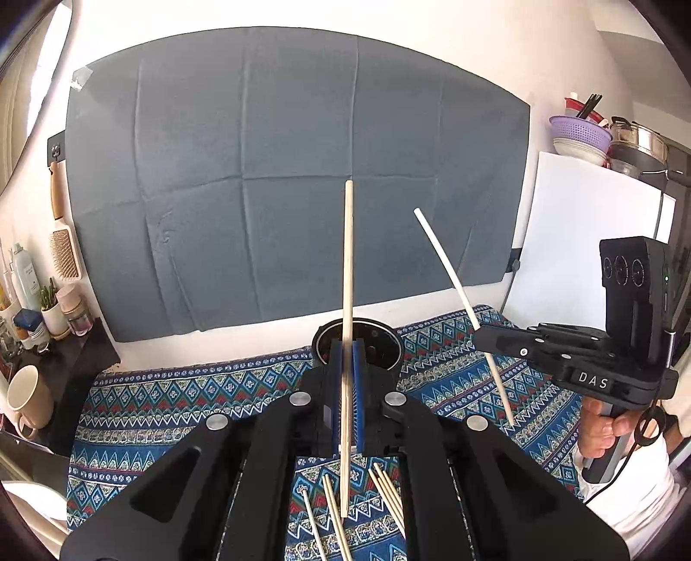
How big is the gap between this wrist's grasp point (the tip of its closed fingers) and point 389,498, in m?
0.282

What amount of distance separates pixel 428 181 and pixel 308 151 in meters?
0.283

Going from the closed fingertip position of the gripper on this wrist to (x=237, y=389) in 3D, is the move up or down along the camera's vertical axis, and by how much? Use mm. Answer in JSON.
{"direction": "down", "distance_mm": 152}

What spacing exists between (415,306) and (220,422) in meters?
0.697

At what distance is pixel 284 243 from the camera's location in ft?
1.669

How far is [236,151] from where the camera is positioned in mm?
398

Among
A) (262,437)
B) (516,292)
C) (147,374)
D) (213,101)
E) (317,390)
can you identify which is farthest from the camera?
(516,292)

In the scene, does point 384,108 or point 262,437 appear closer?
point 262,437

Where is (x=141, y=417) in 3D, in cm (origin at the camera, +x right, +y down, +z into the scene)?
(-34.4, 23.0, 30.8)

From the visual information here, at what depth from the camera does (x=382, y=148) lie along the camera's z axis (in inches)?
19.18

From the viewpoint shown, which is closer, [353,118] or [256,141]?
[256,141]

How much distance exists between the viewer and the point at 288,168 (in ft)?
1.463

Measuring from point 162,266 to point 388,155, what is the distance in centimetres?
50.8

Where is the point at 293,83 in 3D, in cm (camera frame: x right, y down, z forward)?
(-9.0, -35.4, 37.2)

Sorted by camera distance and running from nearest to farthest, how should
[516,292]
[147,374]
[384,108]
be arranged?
[147,374]
[384,108]
[516,292]

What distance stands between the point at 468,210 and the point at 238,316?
62.8 centimetres

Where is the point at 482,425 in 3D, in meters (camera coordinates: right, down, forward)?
(0.041, 0.043, 0.063)

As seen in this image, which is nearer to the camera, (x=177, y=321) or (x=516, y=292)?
(x=177, y=321)

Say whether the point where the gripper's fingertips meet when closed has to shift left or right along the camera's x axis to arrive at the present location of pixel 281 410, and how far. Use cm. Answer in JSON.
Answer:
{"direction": "left", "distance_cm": 1.9}

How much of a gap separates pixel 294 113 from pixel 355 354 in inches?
17.81

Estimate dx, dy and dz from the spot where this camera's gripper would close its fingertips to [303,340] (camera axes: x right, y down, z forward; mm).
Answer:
(-99, 110, 507)

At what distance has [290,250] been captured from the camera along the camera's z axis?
521 mm

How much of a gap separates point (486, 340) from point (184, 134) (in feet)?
1.684

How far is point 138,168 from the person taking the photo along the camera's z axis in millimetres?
337

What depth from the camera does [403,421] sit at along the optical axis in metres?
0.071

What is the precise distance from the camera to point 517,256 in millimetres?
810

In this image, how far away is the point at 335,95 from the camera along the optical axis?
1.336 feet
